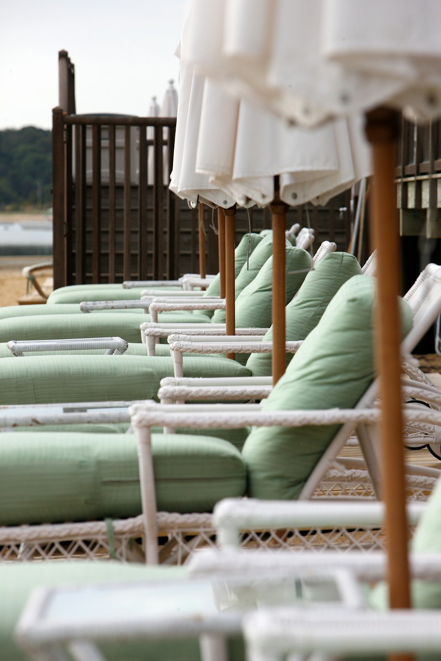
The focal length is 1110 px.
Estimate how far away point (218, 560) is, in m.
2.673
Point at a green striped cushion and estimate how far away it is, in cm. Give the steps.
Position in the image: (314, 388)
Endpoints: (260, 495), (373, 280)
Apparent size = sqrt((373 - 260)**2 + (495 - 280)**2) = 243 px
Physical size ~ 80.3 cm
Distance from the camera = focal length * physical size / apparent size = 1110 * 80.3 / 243 = 366.8 cm
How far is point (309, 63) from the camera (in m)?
2.552
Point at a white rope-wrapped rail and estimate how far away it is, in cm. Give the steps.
Position in the image: (232, 347)
Endpoints: (170, 347), (299, 347)
Apparent size = 299 - 170 = 129 px
Physical size ~ 53.4 cm
Distance from the camera = focal length * physical size / apparent size = 1110 * 53.4 / 129 = 459.5 cm
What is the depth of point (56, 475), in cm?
354.2
